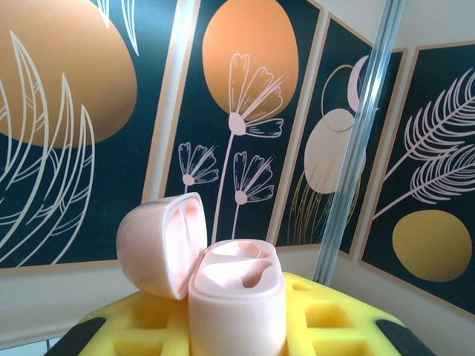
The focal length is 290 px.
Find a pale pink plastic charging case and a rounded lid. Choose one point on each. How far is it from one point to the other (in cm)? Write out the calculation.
Pale pink plastic charging case: pixel (237, 305), depth ≈ 5.4 cm
Rounded lid: pixel (160, 244), depth ≈ 6.1 cm
Difference across the image ≈ 1.9 cm
Depth difference = 6.1 - 5.4 = 0.7 cm
Straight-line distance = sqrt(difference across the image^2 + depth difference^2) = sqrt(1.9^2 + 0.7^2) = 2.0 cm
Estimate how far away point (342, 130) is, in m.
0.861
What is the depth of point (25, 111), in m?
0.416
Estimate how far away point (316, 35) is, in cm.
71.4
